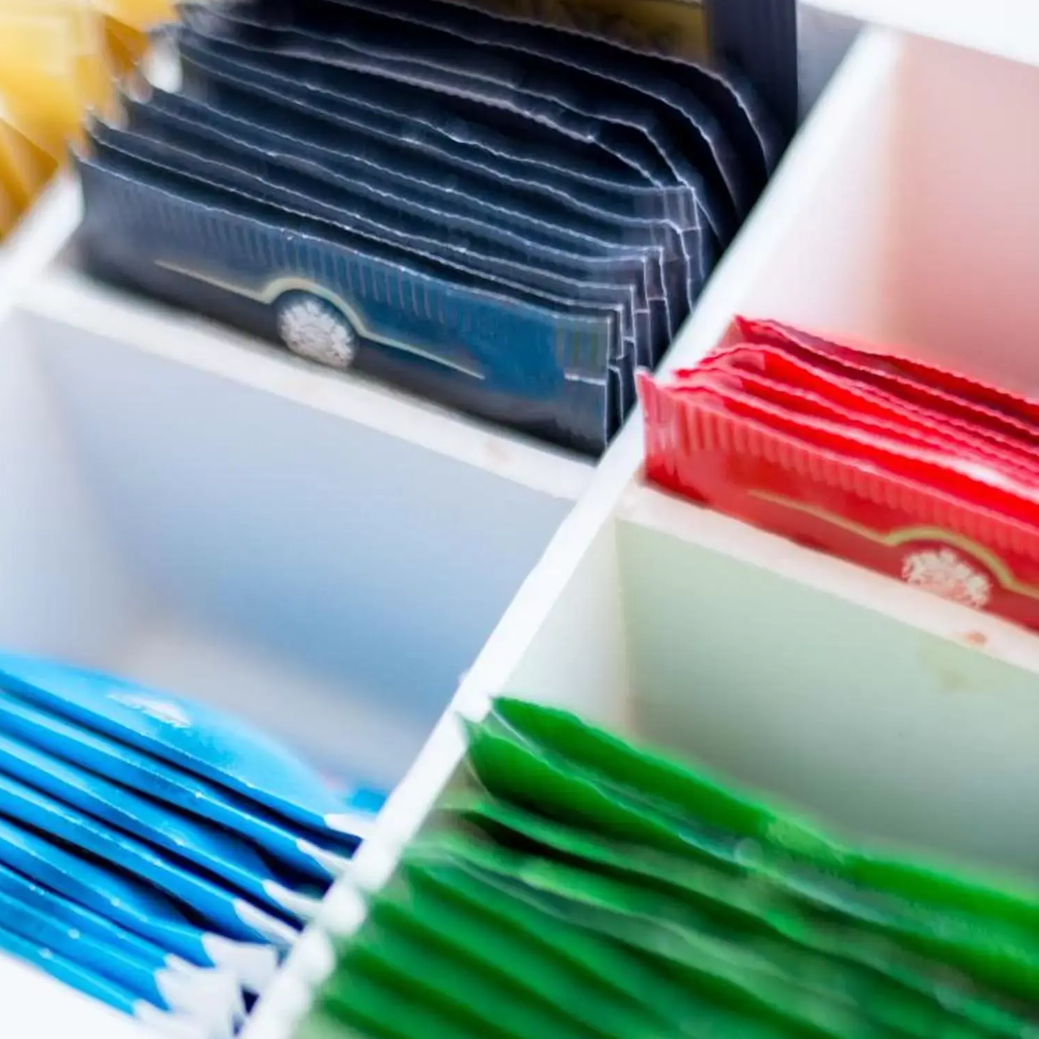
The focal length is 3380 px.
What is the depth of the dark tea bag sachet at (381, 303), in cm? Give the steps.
Edge pixels: (82, 216), (615, 394)
True size ≈ 6.2 cm
Apparent size = √((615 − 82)² + (394 − 216)²) = 562 px
Distance from the camera = focal length × true size ÷ apparent size = 3380 × 6.2 ÷ 562 = 37.3 cm
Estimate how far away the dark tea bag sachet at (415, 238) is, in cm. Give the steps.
Edge pixels: (92, 159), (680, 290)
True size ≈ 6.6 cm
Apparent size = √((680 − 92)² + (290 − 159)²) = 602 px
Distance from the camera = focal length × true size ÷ apparent size = 3380 × 6.6 ÷ 602 = 37.1 cm
